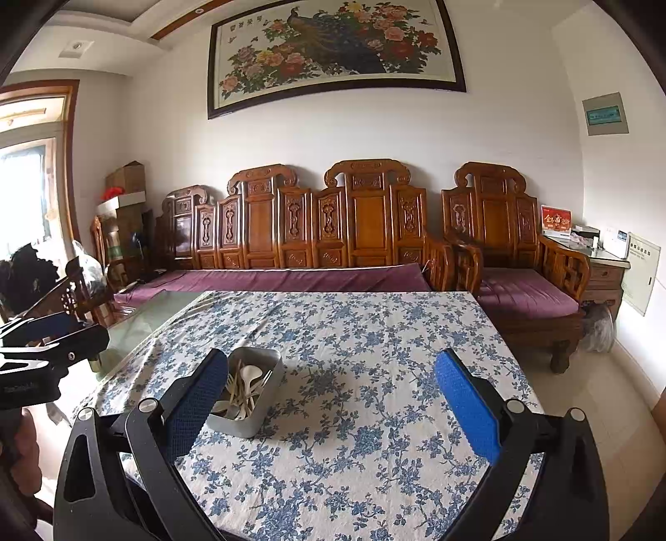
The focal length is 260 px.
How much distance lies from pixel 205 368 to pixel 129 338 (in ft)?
2.935

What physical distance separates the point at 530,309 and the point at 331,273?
1062mm

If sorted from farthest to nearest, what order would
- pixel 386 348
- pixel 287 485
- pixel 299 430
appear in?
1. pixel 386 348
2. pixel 299 430
3. pixel 287 485

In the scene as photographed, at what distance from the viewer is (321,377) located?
52.9cm

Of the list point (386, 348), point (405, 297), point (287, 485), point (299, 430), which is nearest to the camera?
point (287, 485)

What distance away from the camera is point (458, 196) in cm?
136.6

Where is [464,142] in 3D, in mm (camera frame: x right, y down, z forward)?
(833, -872, 1282)

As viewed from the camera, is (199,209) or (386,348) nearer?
(386,348)

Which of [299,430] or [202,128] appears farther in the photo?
[202,128]

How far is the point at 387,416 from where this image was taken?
0.413 m

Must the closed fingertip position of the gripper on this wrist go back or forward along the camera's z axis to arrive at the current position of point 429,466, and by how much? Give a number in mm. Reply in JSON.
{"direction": "forward", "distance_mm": 171}

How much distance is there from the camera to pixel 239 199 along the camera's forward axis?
5.372ft

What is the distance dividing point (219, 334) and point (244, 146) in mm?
1414

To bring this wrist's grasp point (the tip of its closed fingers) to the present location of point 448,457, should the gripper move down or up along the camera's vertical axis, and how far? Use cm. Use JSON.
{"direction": "down", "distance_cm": 24.6}

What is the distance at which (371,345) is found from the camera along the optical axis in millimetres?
628

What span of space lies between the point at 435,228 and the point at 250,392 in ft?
4.706

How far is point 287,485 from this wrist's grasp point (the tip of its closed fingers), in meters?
0.323

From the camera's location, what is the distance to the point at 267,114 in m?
1.445

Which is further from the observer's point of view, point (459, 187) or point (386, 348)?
point (459, 187)

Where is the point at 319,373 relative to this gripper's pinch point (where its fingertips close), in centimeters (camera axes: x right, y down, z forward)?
(-2.9, 16.9, 41.5)

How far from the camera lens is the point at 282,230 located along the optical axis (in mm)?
1607

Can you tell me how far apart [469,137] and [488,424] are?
5.693 ft

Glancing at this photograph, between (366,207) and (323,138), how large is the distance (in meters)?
0.535

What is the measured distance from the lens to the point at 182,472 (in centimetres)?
28.5

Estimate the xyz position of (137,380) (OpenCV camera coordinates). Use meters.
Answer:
(-0.495, 0.255, 0.478)

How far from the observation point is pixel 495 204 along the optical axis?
4.298 ft

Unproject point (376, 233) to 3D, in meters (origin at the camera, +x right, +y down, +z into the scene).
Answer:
(0.269, -0.281, 1.495)
